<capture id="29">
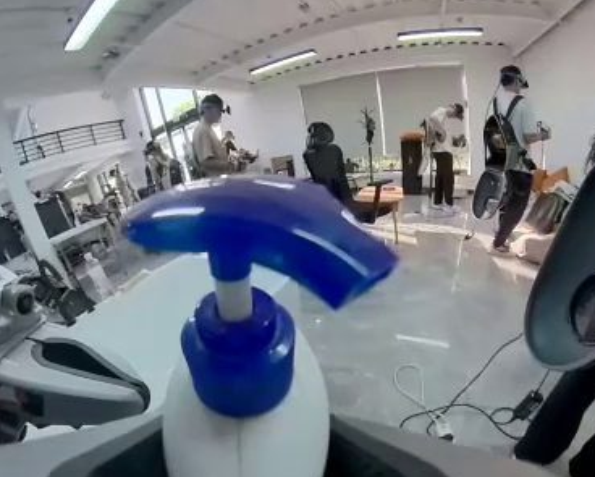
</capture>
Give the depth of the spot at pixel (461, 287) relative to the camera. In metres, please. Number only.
1.73
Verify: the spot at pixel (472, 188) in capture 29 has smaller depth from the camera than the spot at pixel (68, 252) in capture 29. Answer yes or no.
No.
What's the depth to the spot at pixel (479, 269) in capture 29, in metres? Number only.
1.95
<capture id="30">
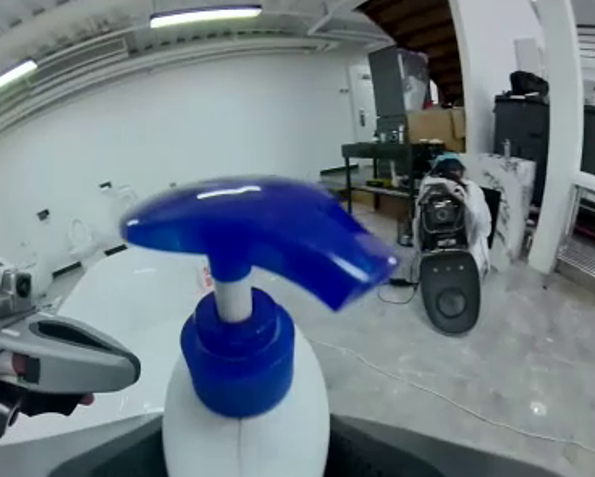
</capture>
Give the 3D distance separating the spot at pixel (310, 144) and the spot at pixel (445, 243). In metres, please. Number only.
3.78
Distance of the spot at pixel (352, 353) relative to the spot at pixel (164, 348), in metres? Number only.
1.00
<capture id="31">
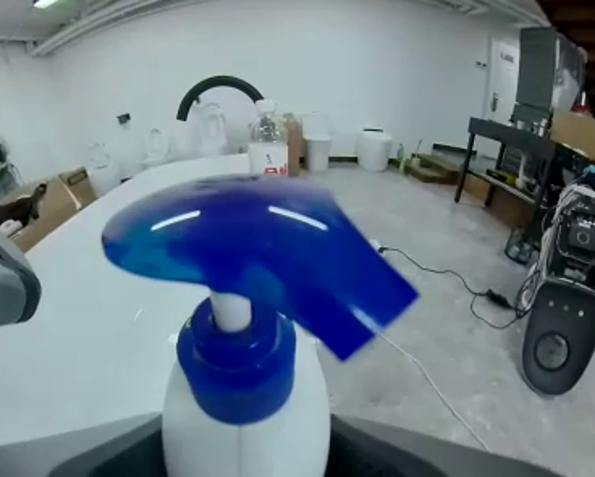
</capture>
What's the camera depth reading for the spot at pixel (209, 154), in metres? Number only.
3.33
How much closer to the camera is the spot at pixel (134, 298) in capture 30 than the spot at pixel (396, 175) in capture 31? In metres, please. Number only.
2.03
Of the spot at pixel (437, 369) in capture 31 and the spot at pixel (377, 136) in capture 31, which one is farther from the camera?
spot at pixel (377, 136) in capture 31
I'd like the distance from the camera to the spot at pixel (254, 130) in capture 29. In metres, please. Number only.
6.30
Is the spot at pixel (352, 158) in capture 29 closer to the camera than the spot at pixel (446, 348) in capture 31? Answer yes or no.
No.
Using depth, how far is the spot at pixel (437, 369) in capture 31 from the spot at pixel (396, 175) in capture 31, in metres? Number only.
2.90
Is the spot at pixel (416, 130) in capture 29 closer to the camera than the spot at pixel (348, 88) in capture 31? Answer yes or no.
No.
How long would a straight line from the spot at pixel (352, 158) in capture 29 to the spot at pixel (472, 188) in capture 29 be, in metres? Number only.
2.62
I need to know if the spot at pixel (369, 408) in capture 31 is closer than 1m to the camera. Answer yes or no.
Yes.
